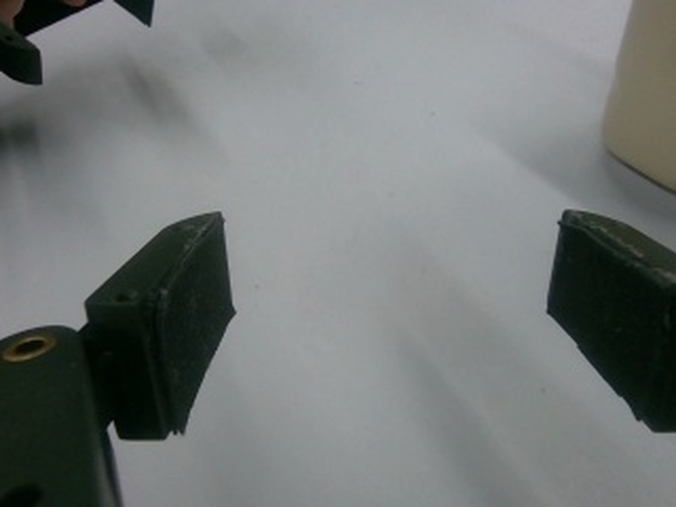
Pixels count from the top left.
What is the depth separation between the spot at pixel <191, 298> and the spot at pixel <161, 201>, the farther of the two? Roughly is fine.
8 inches.
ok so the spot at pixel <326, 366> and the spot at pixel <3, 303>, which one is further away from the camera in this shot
The spot at pixel <3, 303>.
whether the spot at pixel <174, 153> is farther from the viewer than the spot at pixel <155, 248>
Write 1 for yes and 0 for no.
1
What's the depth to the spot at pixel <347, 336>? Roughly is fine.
8 inches.
